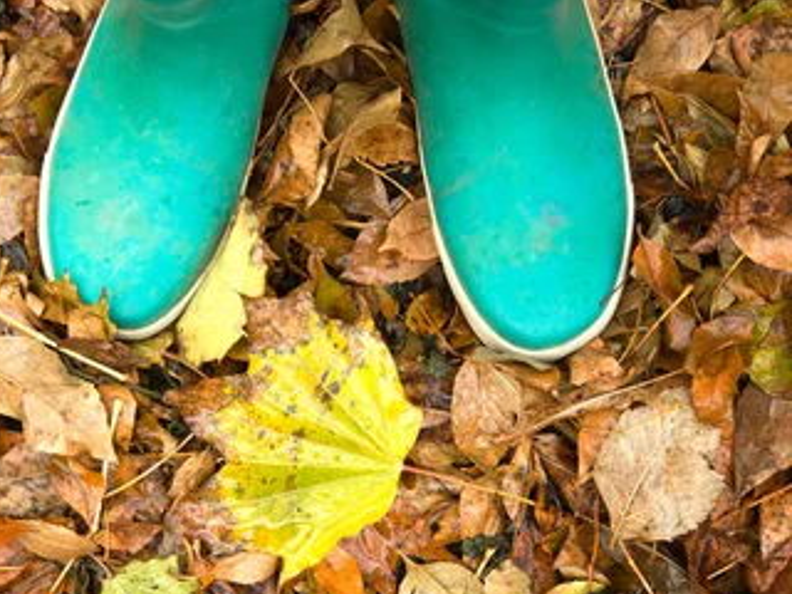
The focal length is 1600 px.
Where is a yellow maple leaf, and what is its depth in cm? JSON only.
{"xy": [308, 434], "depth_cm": 80.1}
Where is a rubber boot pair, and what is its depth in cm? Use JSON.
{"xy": [459, 55], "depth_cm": 78.4}
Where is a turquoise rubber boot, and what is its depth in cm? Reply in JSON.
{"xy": [176, 73], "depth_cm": 80.3}
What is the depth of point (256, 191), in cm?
86.4
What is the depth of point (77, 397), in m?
0.821
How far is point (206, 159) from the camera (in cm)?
82.2
